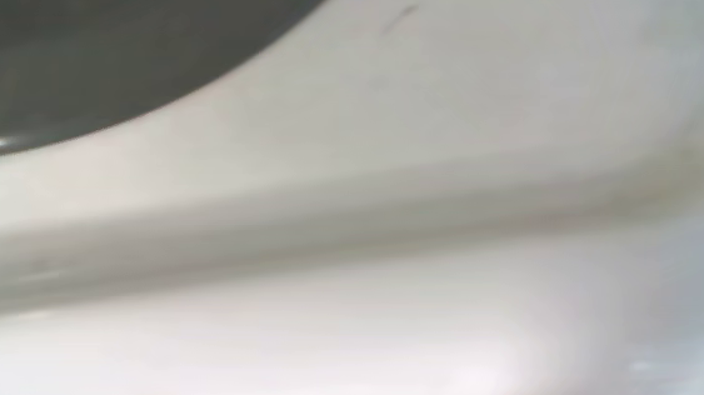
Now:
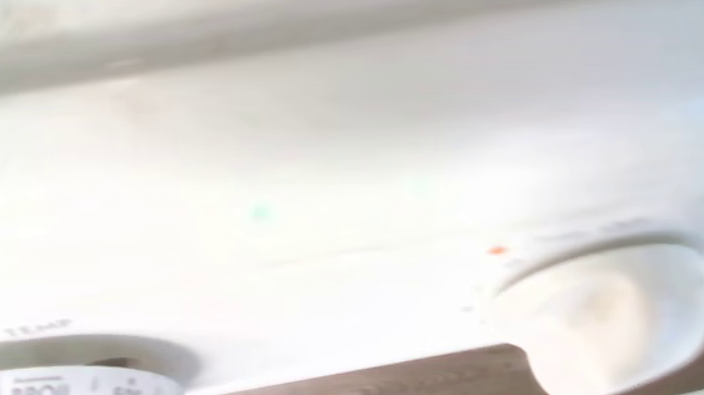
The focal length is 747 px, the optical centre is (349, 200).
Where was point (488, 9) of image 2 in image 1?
[356, 247]
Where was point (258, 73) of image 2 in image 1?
[65, 332]
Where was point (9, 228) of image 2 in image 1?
out of view
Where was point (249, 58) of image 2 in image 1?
[56, 312]
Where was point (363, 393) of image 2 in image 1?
out of view
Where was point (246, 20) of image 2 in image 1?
[73, 242]
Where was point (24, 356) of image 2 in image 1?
out of view
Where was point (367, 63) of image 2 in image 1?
[200, 321]
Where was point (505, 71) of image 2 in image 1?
[369, 333]
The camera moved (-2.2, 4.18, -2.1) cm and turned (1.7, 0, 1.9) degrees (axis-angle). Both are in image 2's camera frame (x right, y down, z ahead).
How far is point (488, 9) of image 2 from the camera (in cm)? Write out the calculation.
Match in image 1: (356, 247)
Lens distortion: small
With the camera's turn undone = (356, 247) rotated by (-1.7, 0, -1.9) degrees = (358, 269)
Disparity in y = 269 - 9 = 260 px
Pixels from centre = 269 - 200 = 69 px
Depth = (focal length * move down - pixels from centre * move ahead) / disparity = (747 * 4.18 - 69 * (-2.1)) / 260 = (3122.46 - (-144.9)) / 260 = 3267.36 / 260 = 12.6 cm
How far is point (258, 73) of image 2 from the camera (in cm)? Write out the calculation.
Match in image 1: (65, 332)
Lens distortion: small
With the camera's turn undone = (65, 332) rotated by (-1.7, 0, -1.9) degrees = (68, 364)
Disparity in y = 364 - 73 = 291 px
Pixels from centre = 364 - 200 = 164 px
Depth = (focal length * move down - pixels from centre * move ahead) / disparity = (747 * 4.18 - 164 * (-2.1)) / 291 = (3122.46 - (-344.4)) / 291 = 3466.86 / 291 = 11.9 cm
